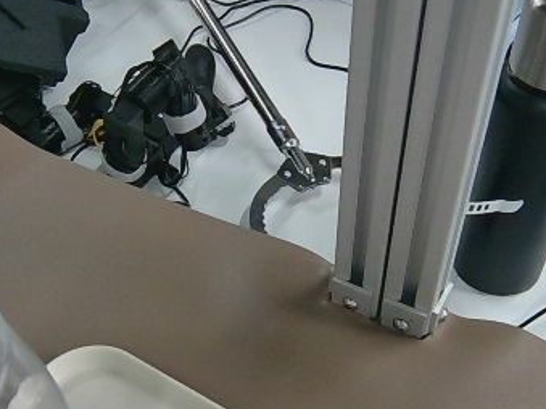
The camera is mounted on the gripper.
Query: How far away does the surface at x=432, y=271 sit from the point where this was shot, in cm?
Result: From where the picture was taken, the surface at x=432, y=271 is about 39.9 centimeters away.
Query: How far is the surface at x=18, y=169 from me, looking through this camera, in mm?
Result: The estimated depth of the surface at x=18, y=169 from the camera is 556 millimeters.
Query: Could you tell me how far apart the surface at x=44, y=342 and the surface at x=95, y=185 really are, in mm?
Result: The vector from the surface at x=44, y=342 to the surface at x=95, y=185 has a length of 138 millimeters.
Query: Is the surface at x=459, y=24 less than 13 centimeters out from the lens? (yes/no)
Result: no
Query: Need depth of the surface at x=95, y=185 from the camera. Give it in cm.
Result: From where the picture was taken, the surface at x=95, y=185 is about 54.1 centimeters away.
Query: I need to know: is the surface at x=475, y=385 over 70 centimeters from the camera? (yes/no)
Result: no
